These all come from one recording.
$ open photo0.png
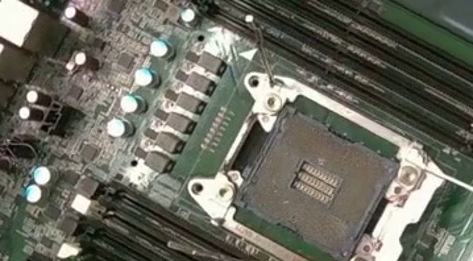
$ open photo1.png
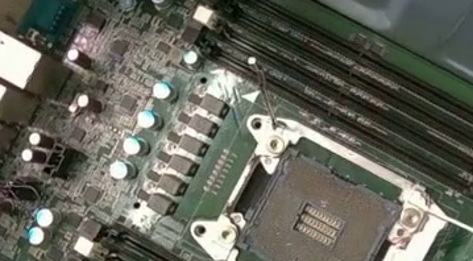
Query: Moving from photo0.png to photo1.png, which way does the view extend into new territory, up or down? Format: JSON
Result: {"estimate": "up"}
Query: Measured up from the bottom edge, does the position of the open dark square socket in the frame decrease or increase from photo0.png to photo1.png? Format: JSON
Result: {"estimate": "decrease"}
